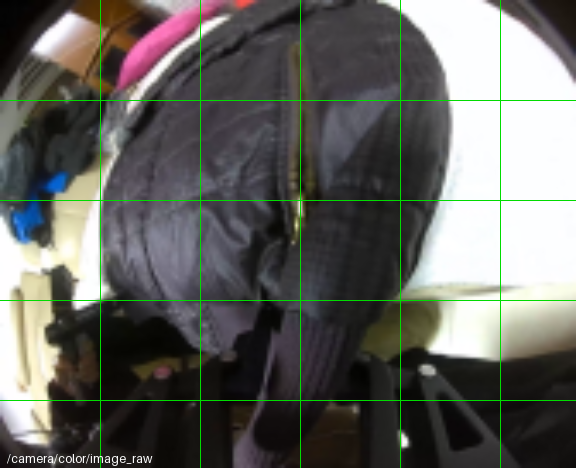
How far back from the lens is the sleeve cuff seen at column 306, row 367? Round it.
about 7cm

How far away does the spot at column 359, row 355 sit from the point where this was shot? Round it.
about 7cm

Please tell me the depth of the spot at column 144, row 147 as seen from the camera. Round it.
about 21cm

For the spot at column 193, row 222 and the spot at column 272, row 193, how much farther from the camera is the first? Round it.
about 2cm

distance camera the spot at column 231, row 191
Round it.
about 11cm

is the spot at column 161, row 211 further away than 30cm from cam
no

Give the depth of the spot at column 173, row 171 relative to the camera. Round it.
about 14cm

